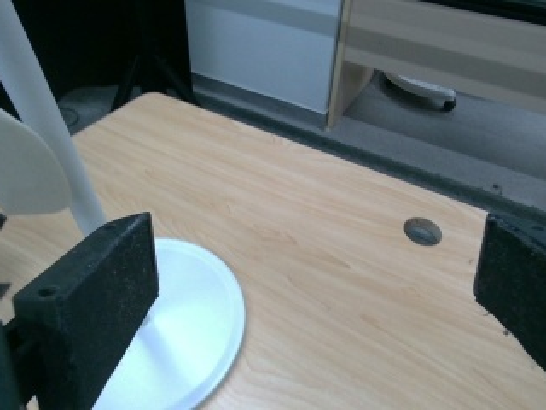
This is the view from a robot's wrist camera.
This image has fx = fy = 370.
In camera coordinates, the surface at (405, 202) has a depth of 519 millimetres.
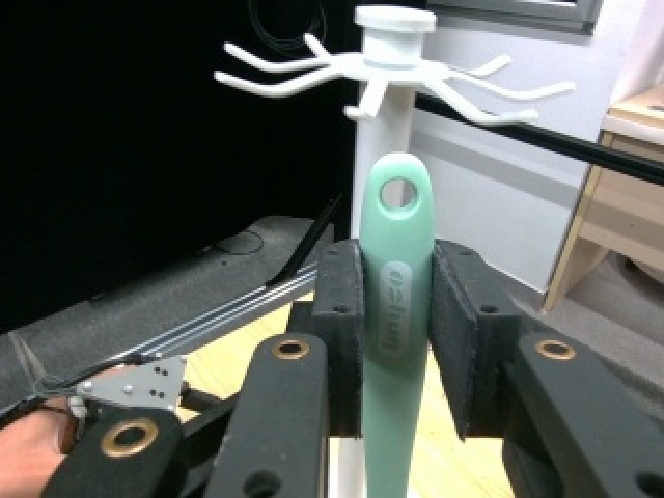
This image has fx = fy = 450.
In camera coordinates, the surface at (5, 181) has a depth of 1137 millimetres.
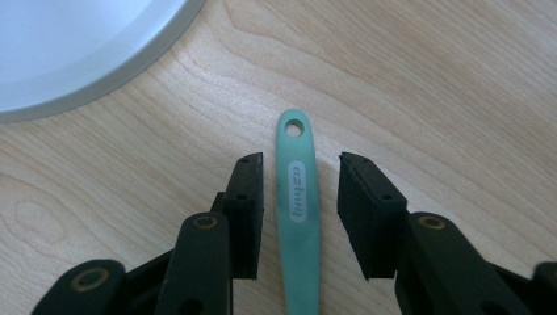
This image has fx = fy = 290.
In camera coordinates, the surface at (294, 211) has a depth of 118 millimetres.
